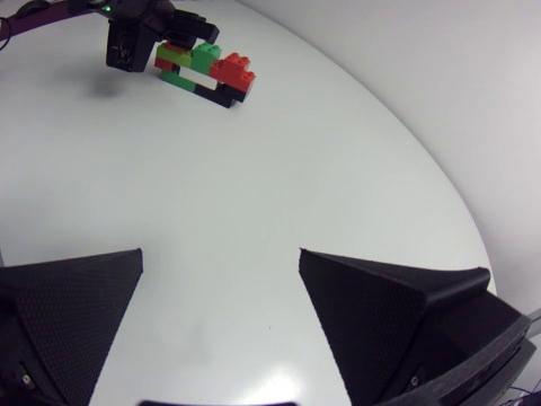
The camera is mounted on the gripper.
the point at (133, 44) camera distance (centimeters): 20.6
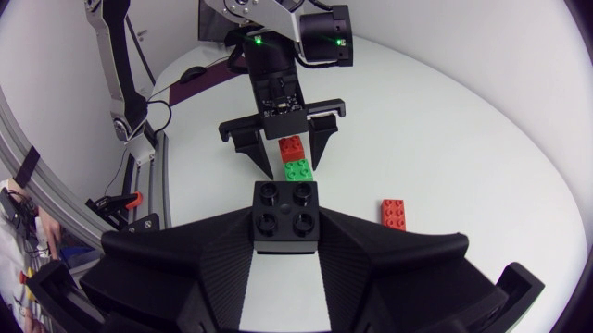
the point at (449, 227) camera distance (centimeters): 23.4
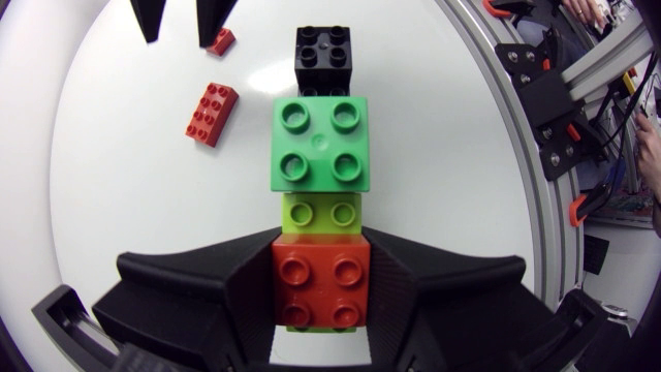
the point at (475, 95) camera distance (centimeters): 21.3
